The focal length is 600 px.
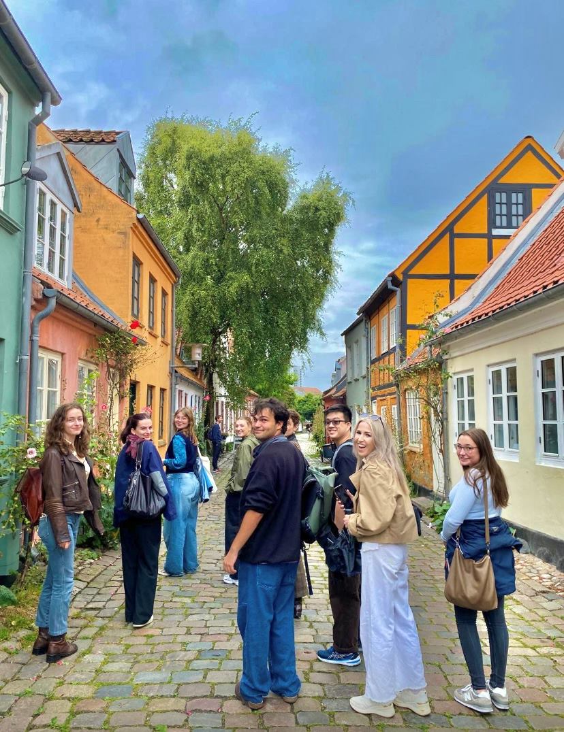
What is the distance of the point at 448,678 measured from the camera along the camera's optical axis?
4039 mm

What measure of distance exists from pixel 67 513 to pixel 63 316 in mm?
4317

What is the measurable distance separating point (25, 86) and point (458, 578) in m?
6.50

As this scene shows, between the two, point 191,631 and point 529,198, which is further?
point 529,198

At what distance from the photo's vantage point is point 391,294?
17906mm

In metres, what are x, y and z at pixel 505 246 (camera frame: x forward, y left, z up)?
(12.55, -4.68, 2.50)

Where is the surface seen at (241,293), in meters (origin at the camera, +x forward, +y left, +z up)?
(19.80, 1.34, 2.39)

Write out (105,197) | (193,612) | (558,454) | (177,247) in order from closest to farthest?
(193,612) → (558,454) → (105,197) → (177,247)

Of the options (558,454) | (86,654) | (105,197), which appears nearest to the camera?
(86,654)

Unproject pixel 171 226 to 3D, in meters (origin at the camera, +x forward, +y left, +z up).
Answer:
(20.42, 3.77, 4.77)

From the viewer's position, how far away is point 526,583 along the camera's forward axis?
253 inches

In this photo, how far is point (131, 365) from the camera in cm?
1116

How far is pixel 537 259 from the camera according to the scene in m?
9.75

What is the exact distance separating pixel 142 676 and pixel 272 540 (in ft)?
4.77

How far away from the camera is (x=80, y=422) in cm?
452

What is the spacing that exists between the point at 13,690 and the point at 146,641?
1088 millimetres

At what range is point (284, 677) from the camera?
3686mm

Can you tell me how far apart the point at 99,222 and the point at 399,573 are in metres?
10.8

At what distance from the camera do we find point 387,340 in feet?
61.1

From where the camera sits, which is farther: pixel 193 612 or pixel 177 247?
pixel 177 247

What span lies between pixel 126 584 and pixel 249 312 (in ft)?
50.6

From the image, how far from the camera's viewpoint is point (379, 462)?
353cm

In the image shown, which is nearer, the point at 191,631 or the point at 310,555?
the point at 191,631
